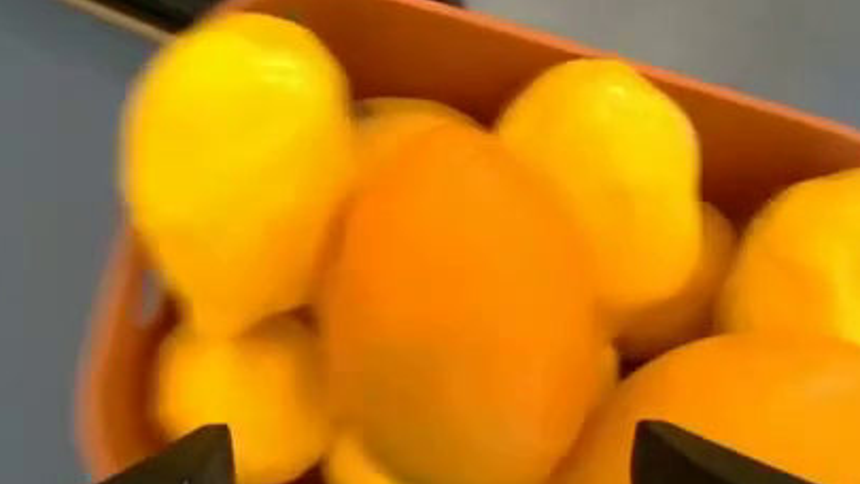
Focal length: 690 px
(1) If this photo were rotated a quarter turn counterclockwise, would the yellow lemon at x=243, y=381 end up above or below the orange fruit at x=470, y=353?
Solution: below
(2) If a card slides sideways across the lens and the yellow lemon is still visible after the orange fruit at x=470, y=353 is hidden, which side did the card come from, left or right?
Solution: right
